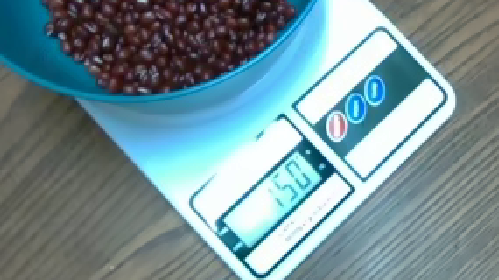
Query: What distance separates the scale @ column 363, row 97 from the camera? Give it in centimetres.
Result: ~30.1cm
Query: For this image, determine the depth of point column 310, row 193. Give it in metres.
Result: ~0.294m
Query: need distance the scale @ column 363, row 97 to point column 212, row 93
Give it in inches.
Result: ~3.6in
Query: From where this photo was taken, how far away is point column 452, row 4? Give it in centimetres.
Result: ~32.9cm
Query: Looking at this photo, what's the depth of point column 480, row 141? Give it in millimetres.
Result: ~309mm
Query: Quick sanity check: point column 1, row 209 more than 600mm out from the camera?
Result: No
